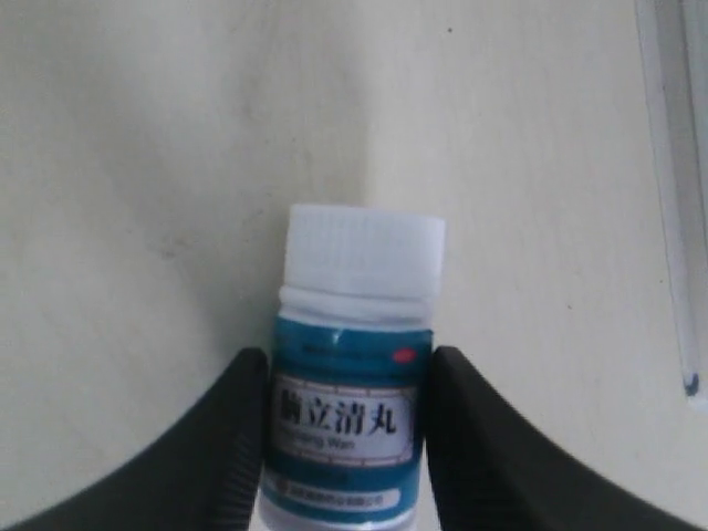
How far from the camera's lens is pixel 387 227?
10.4 cm

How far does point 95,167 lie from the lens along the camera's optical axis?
118 mm

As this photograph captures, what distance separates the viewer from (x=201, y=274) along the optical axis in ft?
0.416

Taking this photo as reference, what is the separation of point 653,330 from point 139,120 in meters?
0.172

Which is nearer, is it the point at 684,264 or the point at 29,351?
the point at 29,351

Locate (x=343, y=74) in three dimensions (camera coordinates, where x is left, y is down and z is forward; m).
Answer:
(0.002, -0.042, 0.138)

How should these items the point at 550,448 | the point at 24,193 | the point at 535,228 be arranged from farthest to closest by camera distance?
the point at 535,228
the point at 24,193
the point at 550,448

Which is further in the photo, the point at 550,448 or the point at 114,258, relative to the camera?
the point at 114,258

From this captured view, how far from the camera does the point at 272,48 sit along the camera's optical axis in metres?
0.131

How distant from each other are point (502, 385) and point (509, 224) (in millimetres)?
47

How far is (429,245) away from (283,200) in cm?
4.2

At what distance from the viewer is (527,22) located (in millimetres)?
154

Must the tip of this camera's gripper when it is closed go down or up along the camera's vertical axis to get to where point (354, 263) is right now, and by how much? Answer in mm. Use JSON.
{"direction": "up", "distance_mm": 28}

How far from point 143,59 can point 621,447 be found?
184mm

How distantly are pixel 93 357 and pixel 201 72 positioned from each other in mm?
68

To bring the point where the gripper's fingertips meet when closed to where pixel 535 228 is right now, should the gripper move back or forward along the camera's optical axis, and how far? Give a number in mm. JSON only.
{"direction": "forward", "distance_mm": 44}

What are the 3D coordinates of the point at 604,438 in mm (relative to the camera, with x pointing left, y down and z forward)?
(-82, 64, 180)

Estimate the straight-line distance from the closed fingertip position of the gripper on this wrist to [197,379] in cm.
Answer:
3.6

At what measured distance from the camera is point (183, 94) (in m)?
0.124

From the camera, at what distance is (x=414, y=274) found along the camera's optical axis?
10.6 centimetres

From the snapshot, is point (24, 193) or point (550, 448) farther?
point (24, 193)

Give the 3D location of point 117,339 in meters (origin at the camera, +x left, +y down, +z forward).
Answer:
(0.052, 0.021, 0.121)

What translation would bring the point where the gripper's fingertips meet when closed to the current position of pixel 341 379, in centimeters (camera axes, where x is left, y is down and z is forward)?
(0.2, -0.6, -1.8)

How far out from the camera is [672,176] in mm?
178

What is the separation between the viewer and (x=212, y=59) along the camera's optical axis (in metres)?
0.126

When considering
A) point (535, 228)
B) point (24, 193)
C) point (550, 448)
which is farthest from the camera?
point (535, 228)
